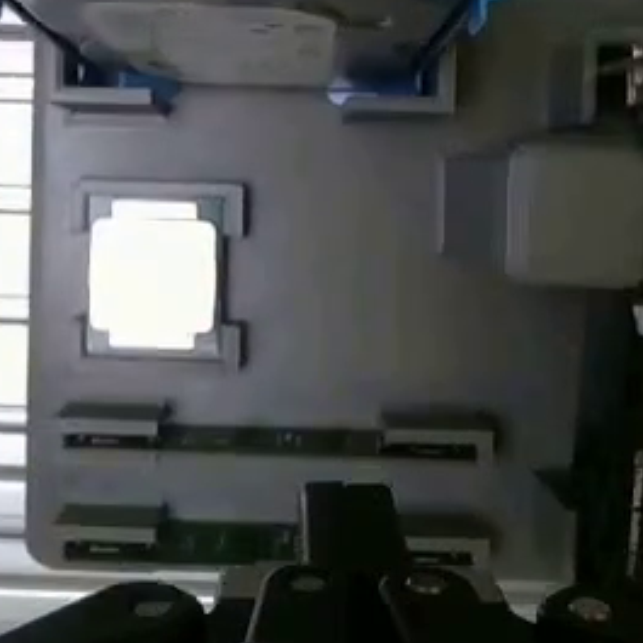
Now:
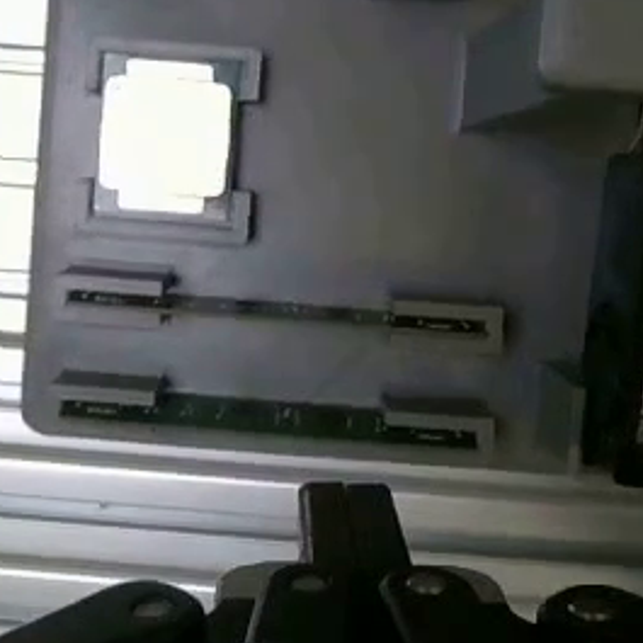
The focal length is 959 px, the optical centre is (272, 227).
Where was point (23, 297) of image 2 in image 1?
[22, 431]
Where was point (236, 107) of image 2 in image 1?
[221, 243]
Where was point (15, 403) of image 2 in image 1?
[20, 535]
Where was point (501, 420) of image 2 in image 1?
[497, 533]
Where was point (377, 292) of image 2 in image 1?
[369, 413]
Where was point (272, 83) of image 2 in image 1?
[256, 215]
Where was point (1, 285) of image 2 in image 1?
[0, 419]
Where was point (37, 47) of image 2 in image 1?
[24, 185]
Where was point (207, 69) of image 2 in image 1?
[190, 207]
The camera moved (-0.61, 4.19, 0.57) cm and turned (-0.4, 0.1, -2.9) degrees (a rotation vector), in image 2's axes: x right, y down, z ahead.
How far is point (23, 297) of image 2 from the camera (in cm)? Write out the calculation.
Match in image 1: (22, 431)
Lens distortion: small
With the camera's turn undone = (22, 431) rotated by (0.4, -0.1, 2.9) degrees = (11, 411)
Parallax in y = 411 - 297 = 114 px
Pixels from centre = 411 - 227 = 184 px
Depth = (focal length · move down - pixels from centre · move ahead) / parallax = (959 · 4.19 - 184 · 0.57) / 114 = (4018.21 - 104.88) / 114 = 3913.33 / 114 = 34.3 cm
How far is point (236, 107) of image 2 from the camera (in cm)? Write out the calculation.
Match in image 1: (221, 243)
Lens distortion: small
With the camera's turn undone = (221, 243) rotated by (0.4, -0.1, 2.9) degrees = (219, 234)
Parallax in y = 234 - 107 = 127 px
Pixels from centre = 234 - 227 = 7 px
Depth = (focal length · move down - pixels from centre · move ahead) / parallax = (959 · 4.19 - 7 · 0.57) / 127 = (4018.21 - 3.99) / 127 = 4014.22 / 127 = 31.6 cm
